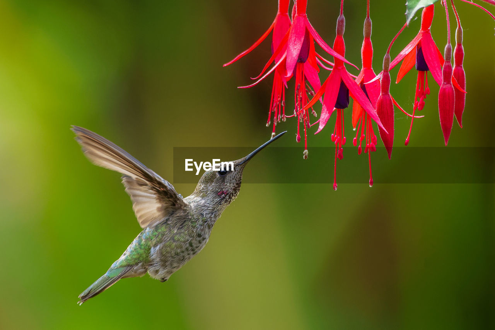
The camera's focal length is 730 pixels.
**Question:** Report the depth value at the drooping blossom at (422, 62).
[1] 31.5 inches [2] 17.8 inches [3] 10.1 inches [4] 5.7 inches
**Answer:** 3

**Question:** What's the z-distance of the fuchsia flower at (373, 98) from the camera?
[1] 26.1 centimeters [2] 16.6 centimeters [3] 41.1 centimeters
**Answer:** 1

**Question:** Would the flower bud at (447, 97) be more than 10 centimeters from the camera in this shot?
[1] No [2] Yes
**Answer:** 2

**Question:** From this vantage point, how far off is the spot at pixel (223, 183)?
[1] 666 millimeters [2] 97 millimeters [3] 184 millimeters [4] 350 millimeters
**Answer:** 4

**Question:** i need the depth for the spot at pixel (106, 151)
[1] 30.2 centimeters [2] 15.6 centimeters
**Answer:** 1

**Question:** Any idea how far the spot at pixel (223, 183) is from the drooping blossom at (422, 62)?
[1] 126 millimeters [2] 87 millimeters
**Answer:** 1

